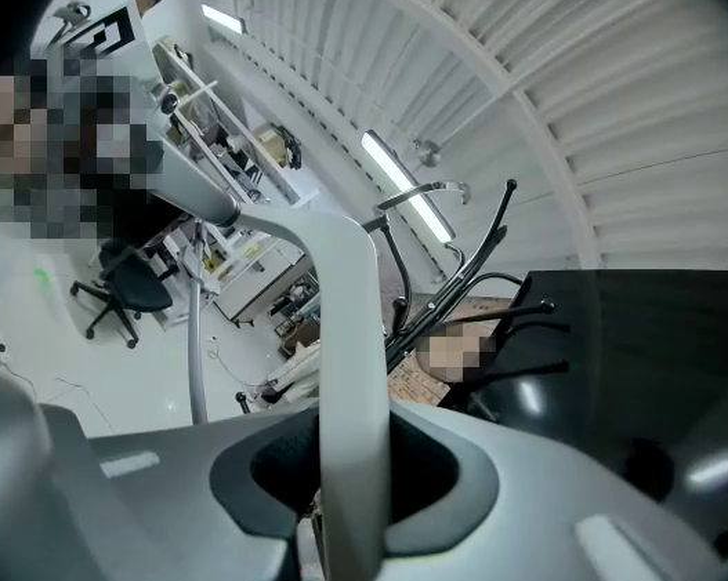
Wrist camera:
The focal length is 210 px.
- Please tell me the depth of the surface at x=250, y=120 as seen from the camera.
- 2.92 metres.
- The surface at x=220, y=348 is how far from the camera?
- 2.20 metres.
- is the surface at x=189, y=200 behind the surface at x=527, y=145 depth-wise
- Nope.
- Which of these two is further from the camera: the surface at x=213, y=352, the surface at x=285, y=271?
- The surface at x=285, y=271.
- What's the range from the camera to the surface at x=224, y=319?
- 2.88 metres.
